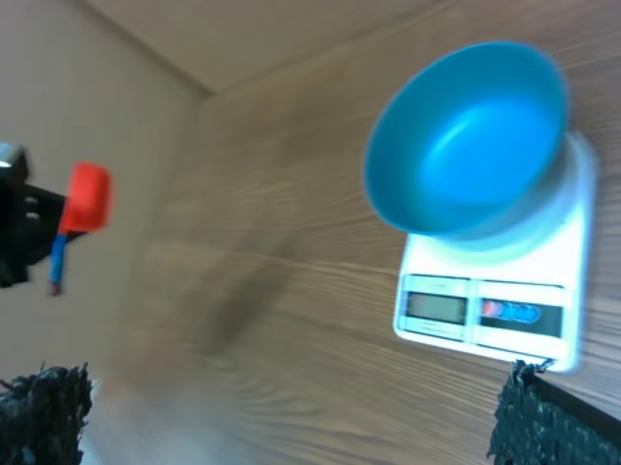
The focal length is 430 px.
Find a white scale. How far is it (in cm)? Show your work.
Pixel: (491, 283)
Endpoints: (409, 236), (586, 254)
Span in the image = √((586 - 409)² + (254 - 236)²) = 178 px
True span ≈ 15.0 cm
Distance from the camera = focal length · true span / span in the image = 430 · 15.0 / 178 = 36.2 cm
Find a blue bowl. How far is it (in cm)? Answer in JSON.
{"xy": [471, 125], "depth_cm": 39.3}
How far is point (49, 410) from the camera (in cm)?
8.0
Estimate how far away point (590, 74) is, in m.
0.378
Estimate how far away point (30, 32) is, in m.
0.797
